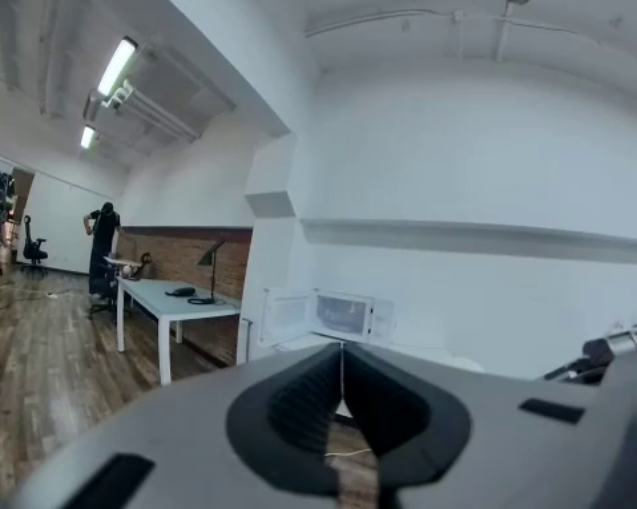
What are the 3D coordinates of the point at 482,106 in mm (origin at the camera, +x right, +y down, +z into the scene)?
(1144, -1073, 944)

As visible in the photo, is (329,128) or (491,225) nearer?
(491,225)

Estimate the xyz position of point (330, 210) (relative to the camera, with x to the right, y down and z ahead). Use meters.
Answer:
(0.079, -0.301, 1.350)

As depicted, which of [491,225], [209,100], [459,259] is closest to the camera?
[491,225]

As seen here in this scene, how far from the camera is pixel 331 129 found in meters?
1.455

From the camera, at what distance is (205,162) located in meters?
2.211

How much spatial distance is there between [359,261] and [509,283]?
1004 mm

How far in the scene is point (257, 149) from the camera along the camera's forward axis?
5.006ft

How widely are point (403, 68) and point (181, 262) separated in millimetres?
3179

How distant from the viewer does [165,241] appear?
8.545ft

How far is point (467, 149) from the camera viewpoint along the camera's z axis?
0.982 meters

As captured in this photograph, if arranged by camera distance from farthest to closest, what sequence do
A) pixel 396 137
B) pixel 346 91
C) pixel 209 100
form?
pixel 209 100, pixel 346 91, pixel 396 137

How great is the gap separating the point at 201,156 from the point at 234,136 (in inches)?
24.50

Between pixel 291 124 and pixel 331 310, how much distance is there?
53.90 inches

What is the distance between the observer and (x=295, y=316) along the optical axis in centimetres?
98.7

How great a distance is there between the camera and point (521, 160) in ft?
2.656

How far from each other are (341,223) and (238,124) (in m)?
1.846

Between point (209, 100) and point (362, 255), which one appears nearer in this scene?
point (362, 255)

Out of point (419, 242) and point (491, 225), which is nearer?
point (491, 225)

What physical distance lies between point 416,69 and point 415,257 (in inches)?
64.27

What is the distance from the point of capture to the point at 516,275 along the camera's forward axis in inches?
35.08

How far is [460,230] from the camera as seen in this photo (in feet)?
3.570

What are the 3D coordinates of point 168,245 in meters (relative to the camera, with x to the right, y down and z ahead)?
(-2.124, -0.114, 2.549)
